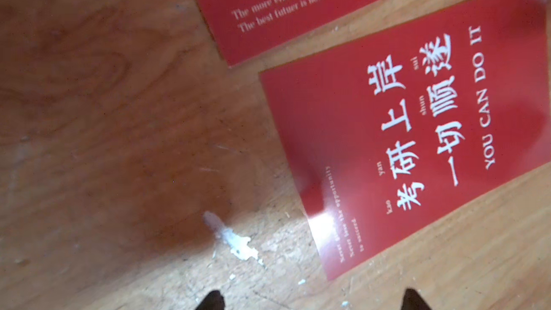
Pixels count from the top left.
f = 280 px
Operator: What gripper opening do I need for the red card at pixel column 412, row 114?
Robot: 9.5 centimetres
